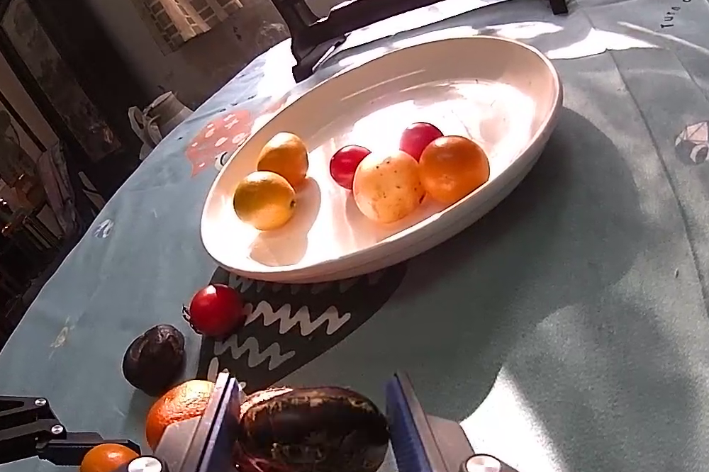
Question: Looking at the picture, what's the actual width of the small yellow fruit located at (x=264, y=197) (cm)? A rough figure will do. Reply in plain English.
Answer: The estimated width of the small yellow fruit located at (x=264, y=197) is 4 cm.

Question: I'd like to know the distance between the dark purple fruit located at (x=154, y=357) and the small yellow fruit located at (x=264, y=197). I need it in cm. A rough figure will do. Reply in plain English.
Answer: The dark purple fruit located at (x=154, y=357) and the small yellow fruit located at (x=264, y=197) sit about 12 cm from each other.

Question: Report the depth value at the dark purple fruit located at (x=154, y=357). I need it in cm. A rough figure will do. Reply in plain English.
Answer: The dark purple fruit located at (x=154, y=357) has a depth from the camera of 24 cm.

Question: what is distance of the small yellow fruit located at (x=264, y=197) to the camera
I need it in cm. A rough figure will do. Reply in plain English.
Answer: In camera coordinates, the small yellow fruit located at (x=264, y=197) has a depth of 27 cm.

